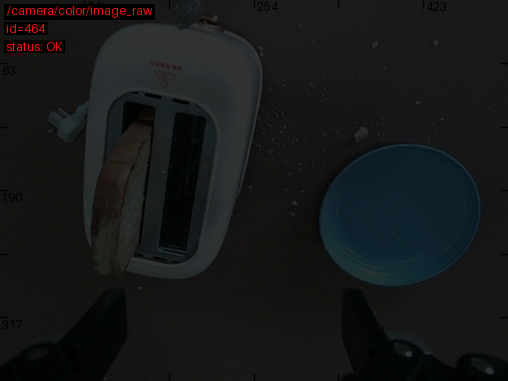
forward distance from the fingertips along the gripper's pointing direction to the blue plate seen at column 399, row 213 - 31 cm
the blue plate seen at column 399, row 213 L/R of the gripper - right
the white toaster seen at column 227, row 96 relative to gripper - left: 1 cm, up: 10 cm, forward: 12 cm
